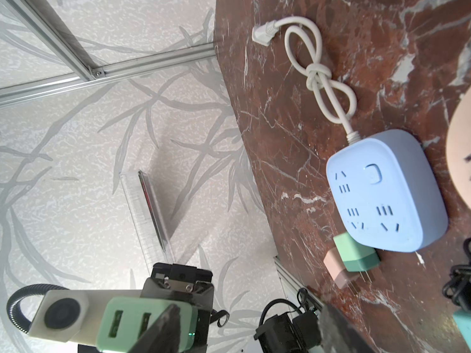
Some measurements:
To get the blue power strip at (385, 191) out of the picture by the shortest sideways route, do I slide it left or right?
right

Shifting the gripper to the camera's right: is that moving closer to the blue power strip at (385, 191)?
yes

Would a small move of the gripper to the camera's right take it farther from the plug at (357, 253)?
no

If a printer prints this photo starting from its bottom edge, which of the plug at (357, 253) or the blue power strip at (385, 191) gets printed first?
the plug

